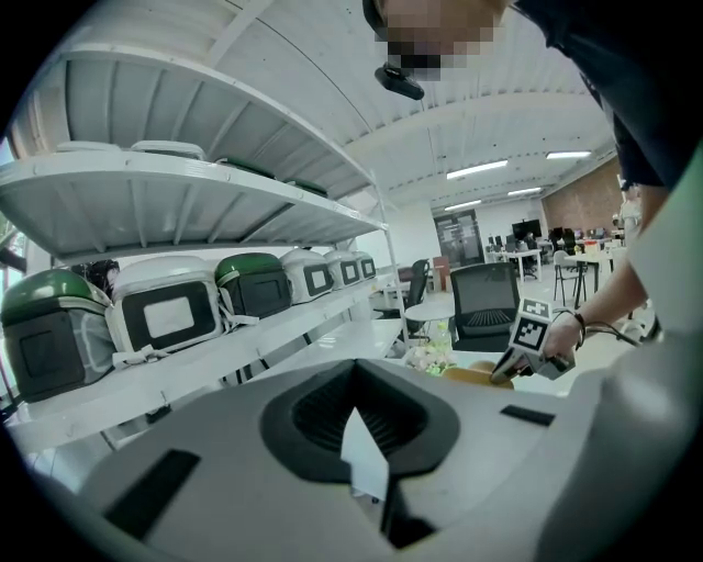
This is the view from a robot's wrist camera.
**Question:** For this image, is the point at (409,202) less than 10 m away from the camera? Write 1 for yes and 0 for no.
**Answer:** 1

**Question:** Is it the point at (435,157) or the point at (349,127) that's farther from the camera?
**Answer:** point at (435,157)

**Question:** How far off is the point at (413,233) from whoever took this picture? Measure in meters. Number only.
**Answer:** 4.65

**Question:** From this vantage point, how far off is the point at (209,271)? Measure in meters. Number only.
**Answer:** 0.39

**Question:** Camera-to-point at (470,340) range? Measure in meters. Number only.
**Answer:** 1.03

